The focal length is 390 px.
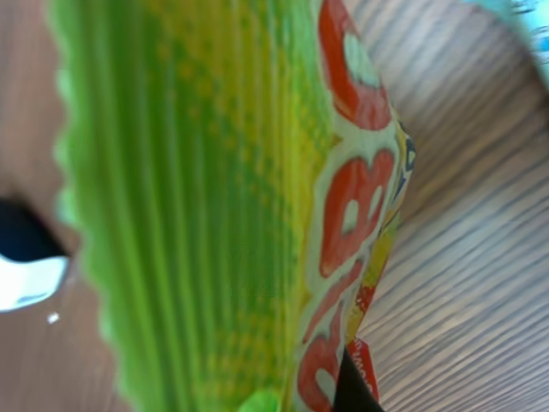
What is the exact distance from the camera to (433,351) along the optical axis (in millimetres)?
225

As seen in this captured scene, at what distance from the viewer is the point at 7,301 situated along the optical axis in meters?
0.428

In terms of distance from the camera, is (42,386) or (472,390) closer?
(472,390)

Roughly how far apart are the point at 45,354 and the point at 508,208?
1.937 ft

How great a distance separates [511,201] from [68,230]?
0.412 metres

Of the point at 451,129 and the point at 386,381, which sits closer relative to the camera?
the point at 451,129

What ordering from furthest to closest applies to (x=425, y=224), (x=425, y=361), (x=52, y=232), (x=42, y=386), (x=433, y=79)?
1. (x=42, y=386)
2. (x=52, y=232)
3. (x=425, y=361)
4. (x=425, y=224)
5. (x=433, y=79)

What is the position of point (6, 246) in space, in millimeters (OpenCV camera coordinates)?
(-272, 42, 406)

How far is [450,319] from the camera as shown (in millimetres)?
215

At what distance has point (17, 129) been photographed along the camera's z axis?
421mm

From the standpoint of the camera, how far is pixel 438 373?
0.228 meters

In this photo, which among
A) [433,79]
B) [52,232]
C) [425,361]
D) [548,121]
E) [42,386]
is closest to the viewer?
[548,121]

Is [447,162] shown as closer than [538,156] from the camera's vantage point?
No

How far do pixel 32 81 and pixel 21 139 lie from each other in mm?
73

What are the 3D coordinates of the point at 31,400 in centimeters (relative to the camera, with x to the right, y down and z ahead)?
(-37.7, 30.3, 61.7)

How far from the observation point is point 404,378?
0.241m

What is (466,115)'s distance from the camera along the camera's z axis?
0.183 meters

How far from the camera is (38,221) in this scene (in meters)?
0.449

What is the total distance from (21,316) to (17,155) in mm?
246

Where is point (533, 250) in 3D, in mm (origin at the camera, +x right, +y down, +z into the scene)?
(129, 22, 182)

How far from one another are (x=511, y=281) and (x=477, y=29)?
126mm

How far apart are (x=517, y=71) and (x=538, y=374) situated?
0.516 feet

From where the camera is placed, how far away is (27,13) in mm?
357
